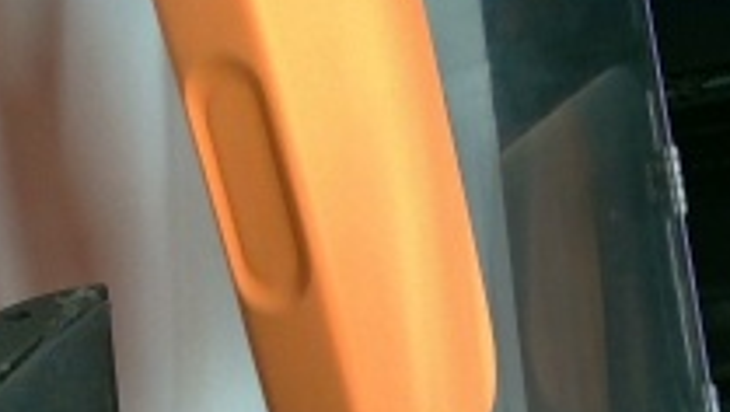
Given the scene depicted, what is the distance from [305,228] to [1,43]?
8.3 cm

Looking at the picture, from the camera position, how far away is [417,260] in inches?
3.96

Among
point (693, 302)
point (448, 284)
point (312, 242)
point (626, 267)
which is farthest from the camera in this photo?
point (626, 267)

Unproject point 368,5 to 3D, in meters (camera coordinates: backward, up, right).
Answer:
(-0.102, 0.026, 0.001)

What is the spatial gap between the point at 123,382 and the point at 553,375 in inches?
11.45

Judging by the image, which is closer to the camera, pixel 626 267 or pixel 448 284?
pixel 448 284

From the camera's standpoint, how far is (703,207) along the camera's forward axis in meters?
1.677

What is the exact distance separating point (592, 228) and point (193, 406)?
0.832 ft

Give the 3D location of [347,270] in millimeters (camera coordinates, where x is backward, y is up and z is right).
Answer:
(-79, -7, -2)

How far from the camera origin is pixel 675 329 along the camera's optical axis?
1.020ft

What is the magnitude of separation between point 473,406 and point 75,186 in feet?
0.263

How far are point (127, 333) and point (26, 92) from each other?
0.046 m

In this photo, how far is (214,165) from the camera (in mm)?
76

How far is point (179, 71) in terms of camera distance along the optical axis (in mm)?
75

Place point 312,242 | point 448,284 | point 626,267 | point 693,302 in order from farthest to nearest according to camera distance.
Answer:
point 626,267
point 693,302
point 448,284
point 312,242

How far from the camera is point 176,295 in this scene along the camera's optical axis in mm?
158

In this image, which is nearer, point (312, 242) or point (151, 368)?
point (312, 242)

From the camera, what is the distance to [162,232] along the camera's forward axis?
0.158m

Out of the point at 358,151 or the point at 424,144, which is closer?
the point at 358,151

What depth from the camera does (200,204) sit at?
0.173m

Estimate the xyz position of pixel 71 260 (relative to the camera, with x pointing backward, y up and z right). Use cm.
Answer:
(-13.5, -1.0, -5.1)

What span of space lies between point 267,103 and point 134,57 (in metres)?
0.098

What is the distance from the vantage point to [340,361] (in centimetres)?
7.7
